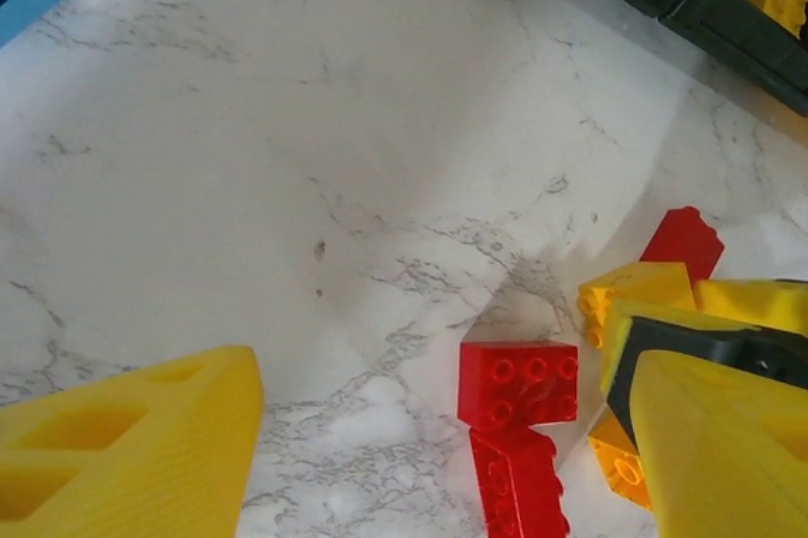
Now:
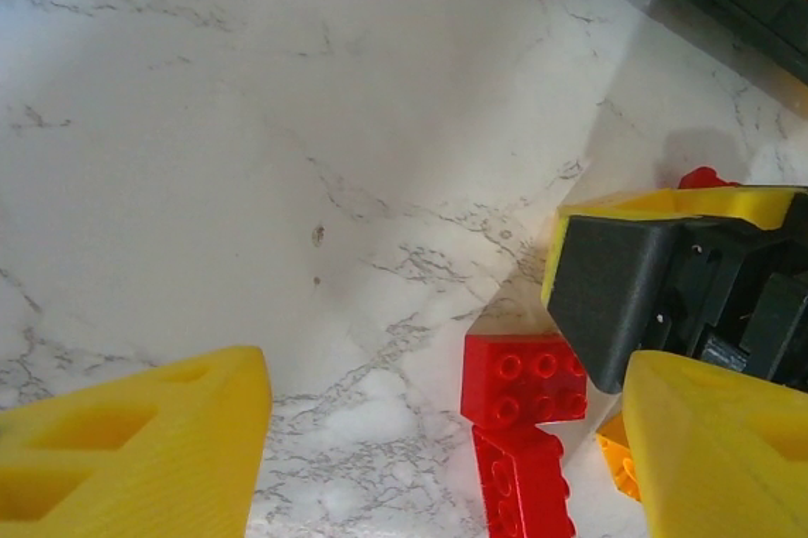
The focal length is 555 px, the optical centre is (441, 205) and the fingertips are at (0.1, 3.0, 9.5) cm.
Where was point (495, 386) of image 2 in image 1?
[489, 389]
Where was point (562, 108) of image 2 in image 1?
[547, 126]
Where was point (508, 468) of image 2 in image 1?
[504, 469]
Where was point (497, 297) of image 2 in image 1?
[490, 306]
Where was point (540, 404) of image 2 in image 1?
[533, 406]
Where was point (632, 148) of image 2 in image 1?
[614, 163]
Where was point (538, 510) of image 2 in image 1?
[534, 509]
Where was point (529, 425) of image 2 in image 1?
[522, 427]
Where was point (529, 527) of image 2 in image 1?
[525, 525]
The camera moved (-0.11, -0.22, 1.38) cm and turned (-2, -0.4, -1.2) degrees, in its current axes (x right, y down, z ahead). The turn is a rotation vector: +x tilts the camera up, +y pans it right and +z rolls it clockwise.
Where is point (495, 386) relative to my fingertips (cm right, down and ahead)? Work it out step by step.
Match in image 1: (489, 389)
Lens distortion: small
Corrected for the turn = (489, 389) rotated by (2, 0.4, 1.2) degrees = (489, 369)
Disparity in y = 369 - 386 = -17 px
Pixels from centre = 369 - 205 = 164 px
Depth = (focal length * move down - pixels from centre * move ahead) / disparity = (555 * (-0.22) - 164 * 1.38) / (-17) = (-122.1 - 226.32) / (-17) = -348.42 / (-17) = 20.5 cm
Right of the camera = (x - centre x) * depth / focal length = (495 - 441) * 20.5 / 555 = 2.0 cm
Down from the camera = (y - centre y) * depth / focal length = (386 - 205) * 20.5 / 555 = 6.7 cm
From the fingertips = (right, down, depth) - fingertips = (2.0, 6.7, 20.5) - (0.1, 3.0, 9.5) = (1.9, 3.7, 11.0) cm
Would closing now pinch that exact spot? no
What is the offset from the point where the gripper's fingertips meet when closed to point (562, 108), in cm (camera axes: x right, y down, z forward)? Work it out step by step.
Match in image 1: (547, 126)
Lens distortion: small
Corrected for the turn = (547, 126) rotated by (2, 0.4, 1.2) degrees = (553, 108)
Disparity in x = 553 - 562 = -9 px, too small to triangulate
Estimated depth: about 24.8 cm
Right of the camera = (x - centre x) * depth / focal length = (562 - 441) * 24.8 / 555 = 5.4 cm
Down from the camera = (y - centre y) * depth / focal length = (108 - 205) * 24.8 / 555 = -4.3 cm
From the fingertips = (right, down, depth) - fingertips = (5.4, -4.3, 24.8) - (0.1, 3.0, 9.5) = (5.3, -7.3, 15.3) cm
Would closing now pinch that exact spot? no
